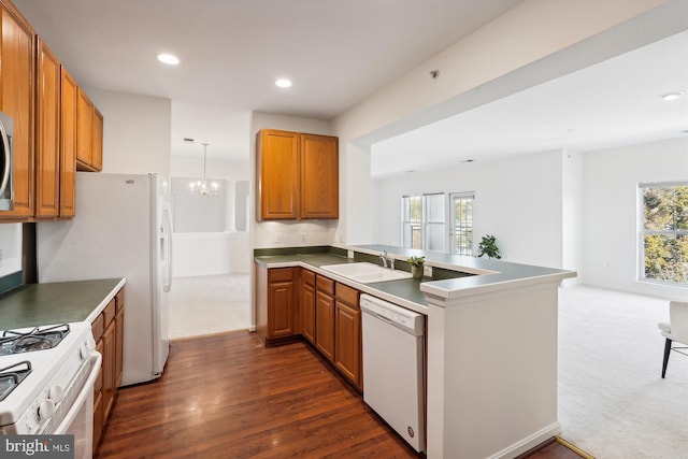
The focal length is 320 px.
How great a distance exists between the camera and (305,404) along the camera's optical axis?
2418 mm

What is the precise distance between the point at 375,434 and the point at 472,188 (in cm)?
703

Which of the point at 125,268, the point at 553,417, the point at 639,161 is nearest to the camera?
the point at 553,417

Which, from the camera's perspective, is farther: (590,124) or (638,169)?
(638,169)

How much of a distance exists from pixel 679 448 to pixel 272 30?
3785 millimetres

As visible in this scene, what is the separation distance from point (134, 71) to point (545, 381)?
3.97 meters

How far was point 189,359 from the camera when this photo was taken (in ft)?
10.6

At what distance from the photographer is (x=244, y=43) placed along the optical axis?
7.95ft

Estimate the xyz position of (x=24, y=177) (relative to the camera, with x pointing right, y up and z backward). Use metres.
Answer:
(-1.70, 0.27, -1.71)

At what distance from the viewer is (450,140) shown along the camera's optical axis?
5539 millimetres

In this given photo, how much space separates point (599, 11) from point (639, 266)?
20.8 ft

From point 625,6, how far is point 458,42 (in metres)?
1.03

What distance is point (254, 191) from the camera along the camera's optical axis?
407cm

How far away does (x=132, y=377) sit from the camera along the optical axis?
8.82 feet

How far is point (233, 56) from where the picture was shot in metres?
2.61

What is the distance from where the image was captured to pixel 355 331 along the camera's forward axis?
2.49 metres

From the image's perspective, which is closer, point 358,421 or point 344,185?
point 358,421

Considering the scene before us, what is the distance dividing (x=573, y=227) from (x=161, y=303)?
7.21 metres

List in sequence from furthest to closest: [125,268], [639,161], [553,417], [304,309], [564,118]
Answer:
[639,161]
[564,118]
[304,309]
[125,268]
[553,417]

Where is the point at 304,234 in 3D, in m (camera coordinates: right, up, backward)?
(-0.53, -0.07, -4.34)

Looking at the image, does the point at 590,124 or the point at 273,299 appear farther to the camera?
the point at 590,124

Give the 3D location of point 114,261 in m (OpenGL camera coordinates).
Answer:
(-1.87, -0.26, -2.63)

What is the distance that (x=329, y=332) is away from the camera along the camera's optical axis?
2920 mm
